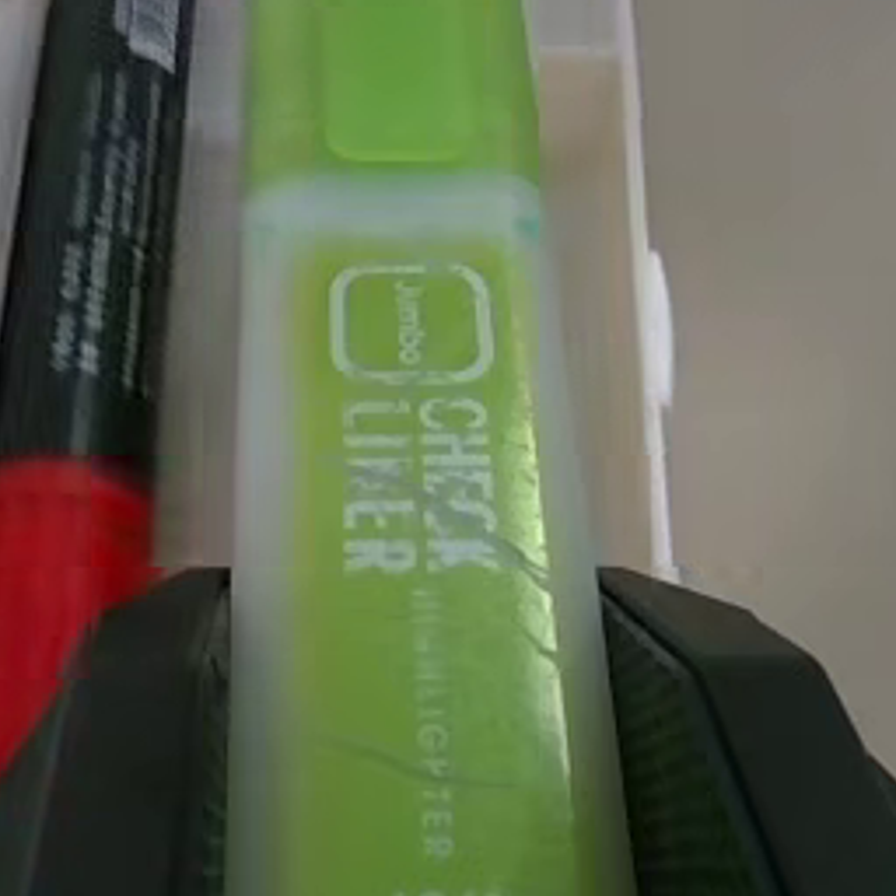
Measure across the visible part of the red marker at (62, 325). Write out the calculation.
Real size ≈ 1.6 cm
Endpoints: (5, 320), (162, 336)
Size in the image = √((162 - 5)² + (336 - 320)²) = 158 px
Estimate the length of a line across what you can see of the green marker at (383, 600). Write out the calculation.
Real size ≈ 2.3 cm
Endpoints: (236, 600), (593, 600)
Size in the image = 593 - 236 = 357 px
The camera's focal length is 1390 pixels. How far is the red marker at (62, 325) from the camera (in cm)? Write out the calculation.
Depth = focal length · real size / size in the image = 1390 · 1.6 / 158 = 14.1 cm
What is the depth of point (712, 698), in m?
0.07
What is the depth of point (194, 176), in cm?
16.6
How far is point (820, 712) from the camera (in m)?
0.07
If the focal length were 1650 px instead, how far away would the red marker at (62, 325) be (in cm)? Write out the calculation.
Depth = focal length · real size / size in the image = 1650 · 1.6 / 158 = 16.7 cm
